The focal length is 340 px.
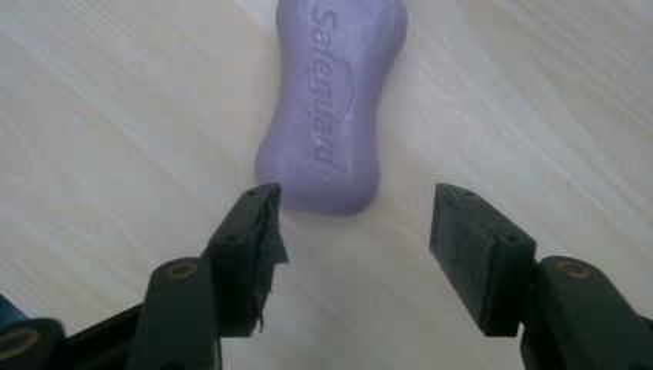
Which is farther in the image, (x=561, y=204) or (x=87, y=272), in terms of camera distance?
(x=87, y=272)

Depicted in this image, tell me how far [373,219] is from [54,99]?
0.167 metres

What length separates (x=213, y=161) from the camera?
0.161 meters

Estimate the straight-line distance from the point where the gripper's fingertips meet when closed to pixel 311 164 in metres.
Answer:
0.023

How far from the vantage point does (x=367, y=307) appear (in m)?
0.163

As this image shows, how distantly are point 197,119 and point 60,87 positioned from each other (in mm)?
71

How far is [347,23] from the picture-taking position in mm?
118

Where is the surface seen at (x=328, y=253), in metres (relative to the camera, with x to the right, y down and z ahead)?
(0.001, 0.033, 0.162)

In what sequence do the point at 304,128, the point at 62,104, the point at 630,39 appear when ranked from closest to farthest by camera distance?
the point at 304,128 < the point at 630,39 < the point at 62,104

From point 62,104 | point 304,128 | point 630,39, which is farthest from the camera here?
point 62,104

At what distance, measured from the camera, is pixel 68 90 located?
0.535ft

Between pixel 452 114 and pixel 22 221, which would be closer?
pixel 452 114

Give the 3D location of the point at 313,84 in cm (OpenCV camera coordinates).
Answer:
(-0.5, -3.7, 12.2)

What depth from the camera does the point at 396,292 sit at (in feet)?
0.530

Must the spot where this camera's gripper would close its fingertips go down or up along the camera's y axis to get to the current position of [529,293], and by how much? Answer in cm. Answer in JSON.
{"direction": "down", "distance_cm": 1.7}

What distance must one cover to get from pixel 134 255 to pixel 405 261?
13.6cm

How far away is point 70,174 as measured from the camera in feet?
0.549

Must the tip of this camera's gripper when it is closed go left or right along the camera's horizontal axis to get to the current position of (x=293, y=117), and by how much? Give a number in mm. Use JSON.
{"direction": "left", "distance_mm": 21}

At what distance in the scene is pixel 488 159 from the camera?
0.500 ft

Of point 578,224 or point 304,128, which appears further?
point 578,224

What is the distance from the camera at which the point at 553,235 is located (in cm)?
15.4

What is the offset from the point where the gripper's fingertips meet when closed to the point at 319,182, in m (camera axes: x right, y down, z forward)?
(-0.011, -0.007, 0.013)

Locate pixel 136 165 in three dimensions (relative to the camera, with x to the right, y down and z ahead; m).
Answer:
(-0.094, -0.009, 0.164)

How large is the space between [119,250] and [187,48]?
0.106 m

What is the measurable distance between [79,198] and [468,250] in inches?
7.17

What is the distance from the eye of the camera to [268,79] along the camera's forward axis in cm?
15.5

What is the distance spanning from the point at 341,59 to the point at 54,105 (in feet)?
0.481
